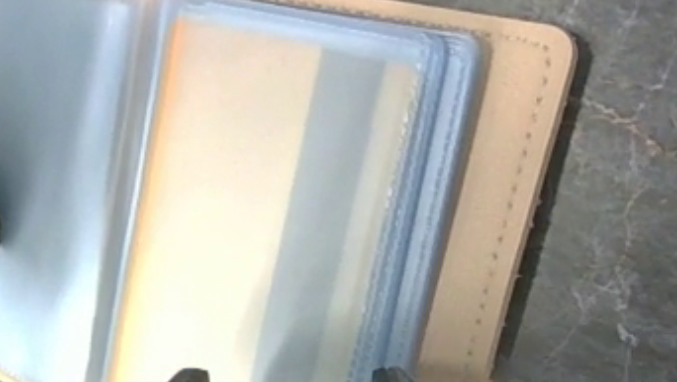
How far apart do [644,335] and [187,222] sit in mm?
87

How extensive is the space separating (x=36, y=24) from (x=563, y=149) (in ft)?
0.372

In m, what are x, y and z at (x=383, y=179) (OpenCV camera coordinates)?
(0.008, -0.002, 0.150)

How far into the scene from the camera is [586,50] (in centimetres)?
14.4

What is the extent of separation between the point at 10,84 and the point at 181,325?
68mm

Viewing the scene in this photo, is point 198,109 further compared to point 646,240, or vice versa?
point 198,109

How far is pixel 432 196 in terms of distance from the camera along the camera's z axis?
14.7 centimetres

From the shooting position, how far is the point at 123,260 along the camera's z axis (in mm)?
177

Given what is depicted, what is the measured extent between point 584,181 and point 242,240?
0.206 feet

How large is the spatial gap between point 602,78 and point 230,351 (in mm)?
84

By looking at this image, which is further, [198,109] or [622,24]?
[198,109]

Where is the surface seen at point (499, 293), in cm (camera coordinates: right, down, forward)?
(2.7, 1.8, 14.6)

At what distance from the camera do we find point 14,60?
0.188m

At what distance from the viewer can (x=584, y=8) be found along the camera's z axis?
0.144 meters

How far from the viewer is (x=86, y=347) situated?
0.184 m

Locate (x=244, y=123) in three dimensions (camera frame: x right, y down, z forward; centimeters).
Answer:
(-1.8, -1.2, 16.2)

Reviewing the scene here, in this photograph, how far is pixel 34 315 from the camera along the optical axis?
0.191m

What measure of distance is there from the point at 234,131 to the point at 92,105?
3.7 centimetres

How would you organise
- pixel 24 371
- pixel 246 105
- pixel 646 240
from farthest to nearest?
1. pixel 24 371
2. pixel 246 105
3. pixel 646 240

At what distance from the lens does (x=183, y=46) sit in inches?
6.68

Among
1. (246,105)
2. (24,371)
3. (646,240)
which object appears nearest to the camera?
(646,240)

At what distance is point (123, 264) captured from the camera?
17.7 cm
